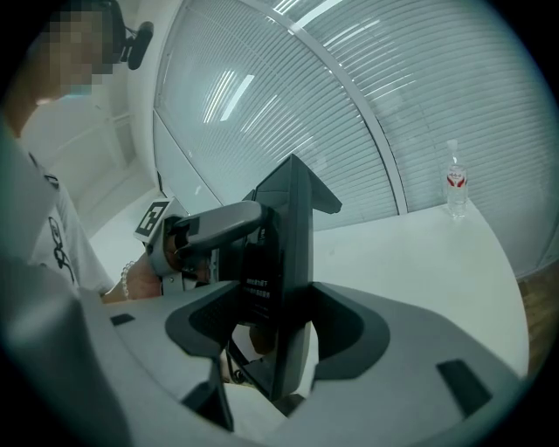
Are the camera and pixel [257, 240] separated by more than 0.18 m? (yes/no)
Answer: no
State how much farther from the camera pixel [277, 140] is than pixel [334, 329]. Measure in metres.
Answer: My estimate is 0.431 m.
Between pixel [396, 162] and pixel [203, 307], which is at greater depth?
Answer: pixel [396, 162]
Pixel [351, 182] vs pixel [385, 153], which is nearer the lens?
Answer: Closer: pixel [385, 153]
What is the distance between pixel [351, 182] and pixel [277, 140], measured point to point (metres)?
Answer: Looks like 0.347 m.
